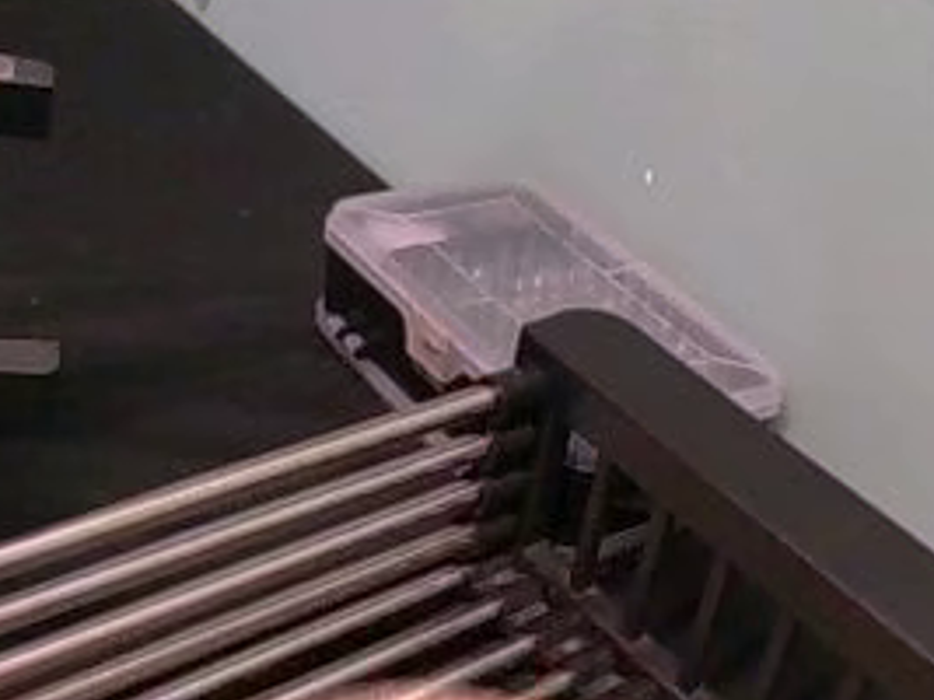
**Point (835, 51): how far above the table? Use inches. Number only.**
5

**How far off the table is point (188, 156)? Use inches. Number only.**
0

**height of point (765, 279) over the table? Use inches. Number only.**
2

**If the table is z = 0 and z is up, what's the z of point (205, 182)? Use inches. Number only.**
0

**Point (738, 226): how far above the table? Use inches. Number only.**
3

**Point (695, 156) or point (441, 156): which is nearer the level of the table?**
point (441, 156)

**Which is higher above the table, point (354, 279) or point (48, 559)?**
point (48, 559)

